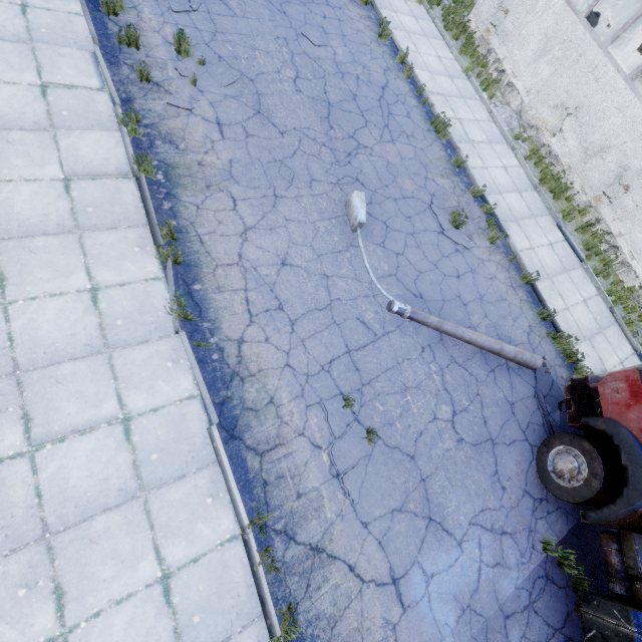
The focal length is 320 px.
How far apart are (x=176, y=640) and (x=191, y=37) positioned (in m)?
11.0

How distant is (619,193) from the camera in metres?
10.5

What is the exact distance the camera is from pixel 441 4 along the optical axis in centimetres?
1361

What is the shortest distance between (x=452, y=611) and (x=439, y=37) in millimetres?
17348

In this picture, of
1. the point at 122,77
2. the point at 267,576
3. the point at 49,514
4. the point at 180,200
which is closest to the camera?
the point at 49,514

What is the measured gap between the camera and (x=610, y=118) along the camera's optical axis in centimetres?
1030

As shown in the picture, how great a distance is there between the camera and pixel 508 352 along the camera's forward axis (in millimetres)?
7215

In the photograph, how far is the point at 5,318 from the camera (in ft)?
14.0

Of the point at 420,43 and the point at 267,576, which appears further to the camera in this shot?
the point at 420,43

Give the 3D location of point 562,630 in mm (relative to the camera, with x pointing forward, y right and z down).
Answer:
(5691, 4277, 5487)

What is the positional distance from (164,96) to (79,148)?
2152mm

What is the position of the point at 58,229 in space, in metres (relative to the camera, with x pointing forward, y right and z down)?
(4.89, -4.00, -1.40)

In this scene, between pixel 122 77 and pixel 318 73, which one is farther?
pixel 318 73

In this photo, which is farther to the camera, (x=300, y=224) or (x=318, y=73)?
(x=318, y=73)

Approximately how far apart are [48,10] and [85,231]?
16.3ft

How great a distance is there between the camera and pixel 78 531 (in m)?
3.82

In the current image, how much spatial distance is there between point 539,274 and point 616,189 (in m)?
5.47

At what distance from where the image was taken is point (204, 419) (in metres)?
4.73

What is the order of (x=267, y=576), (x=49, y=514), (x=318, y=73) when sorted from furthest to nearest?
1. (x=318, y=73)
2. (x=267, y=576)
3. (x=49, y=514)

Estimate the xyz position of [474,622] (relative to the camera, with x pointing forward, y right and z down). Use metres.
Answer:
(5.18, 2.48, 4.86)

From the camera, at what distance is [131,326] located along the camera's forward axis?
480 centimetres

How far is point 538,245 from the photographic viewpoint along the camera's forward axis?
983 centimetres

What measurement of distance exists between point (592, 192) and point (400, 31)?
8.75 meters
